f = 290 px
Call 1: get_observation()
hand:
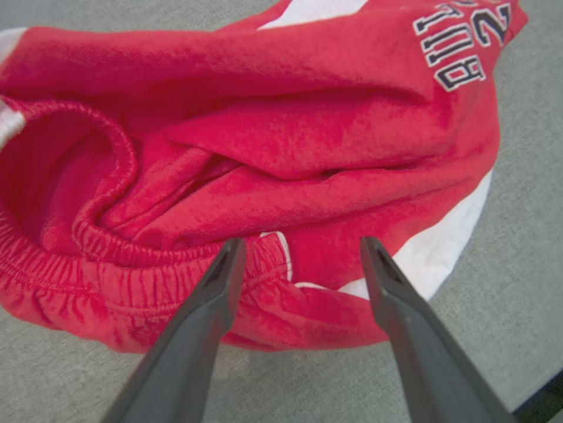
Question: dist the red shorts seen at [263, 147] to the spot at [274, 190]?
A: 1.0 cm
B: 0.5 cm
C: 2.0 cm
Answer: C: 2.0 cm

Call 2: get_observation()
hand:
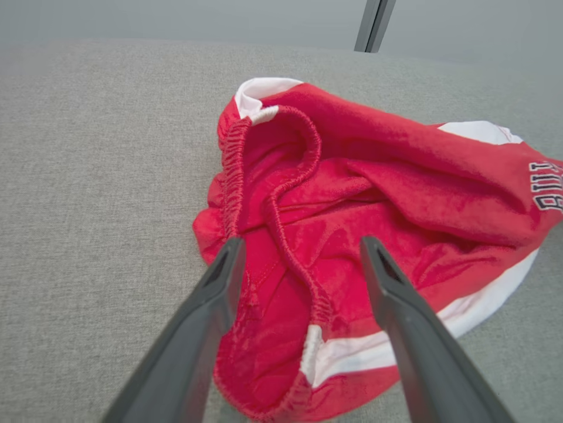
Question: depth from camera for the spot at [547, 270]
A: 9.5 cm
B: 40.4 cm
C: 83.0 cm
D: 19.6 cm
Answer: D: 19.6 cm

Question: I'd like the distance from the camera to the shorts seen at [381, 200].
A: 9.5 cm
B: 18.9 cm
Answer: B: 18.9 cm

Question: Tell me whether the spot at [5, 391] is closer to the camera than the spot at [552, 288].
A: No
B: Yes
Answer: B: Yes

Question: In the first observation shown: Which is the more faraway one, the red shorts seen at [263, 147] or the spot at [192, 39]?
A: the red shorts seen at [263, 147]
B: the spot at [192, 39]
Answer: A: the red shorts seen at [263, 147]

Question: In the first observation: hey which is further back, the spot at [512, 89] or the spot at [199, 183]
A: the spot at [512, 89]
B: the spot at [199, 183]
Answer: A: the spot at [512, 89]

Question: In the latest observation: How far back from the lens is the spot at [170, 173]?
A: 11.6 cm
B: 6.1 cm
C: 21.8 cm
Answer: C: 21.8 cm

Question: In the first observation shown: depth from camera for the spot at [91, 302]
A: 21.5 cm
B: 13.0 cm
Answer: B: 13.0 cm

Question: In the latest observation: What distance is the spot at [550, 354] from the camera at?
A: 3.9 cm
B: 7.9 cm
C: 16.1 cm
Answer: C: 16.1 cm

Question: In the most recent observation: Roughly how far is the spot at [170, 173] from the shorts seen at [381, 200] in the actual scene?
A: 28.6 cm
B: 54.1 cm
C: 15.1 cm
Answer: C: 15.1 cm

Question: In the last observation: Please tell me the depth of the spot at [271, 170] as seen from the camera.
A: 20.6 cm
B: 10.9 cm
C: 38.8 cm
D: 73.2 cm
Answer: A: 20.6 cm

